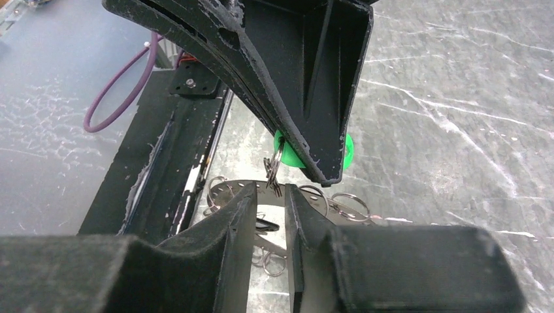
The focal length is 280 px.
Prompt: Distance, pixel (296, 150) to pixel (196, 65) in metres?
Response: 0.335

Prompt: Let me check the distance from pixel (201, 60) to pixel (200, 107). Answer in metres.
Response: 0.263

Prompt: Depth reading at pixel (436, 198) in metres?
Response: 0.274

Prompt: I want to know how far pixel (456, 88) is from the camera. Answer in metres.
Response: 0.334

